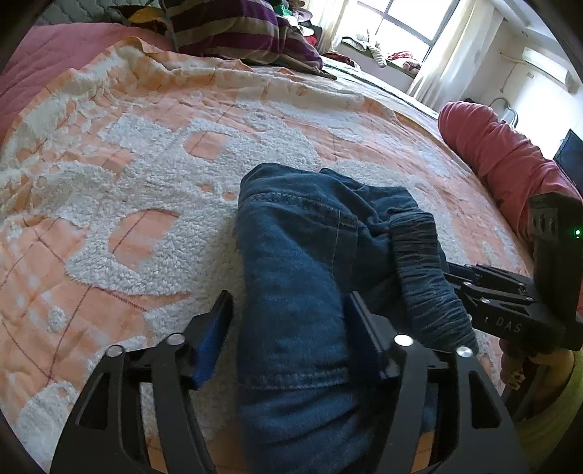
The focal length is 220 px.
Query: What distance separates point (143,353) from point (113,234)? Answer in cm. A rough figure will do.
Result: Around 10cm
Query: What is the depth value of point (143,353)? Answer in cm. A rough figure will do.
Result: Around 7cm
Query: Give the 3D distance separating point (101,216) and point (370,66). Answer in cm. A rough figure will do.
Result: Around 290cm
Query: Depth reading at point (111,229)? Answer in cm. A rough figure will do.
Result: Around 13cm
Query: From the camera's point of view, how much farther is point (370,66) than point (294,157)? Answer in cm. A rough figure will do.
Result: Around 166cm
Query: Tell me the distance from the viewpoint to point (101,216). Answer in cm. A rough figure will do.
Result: Around 13cm
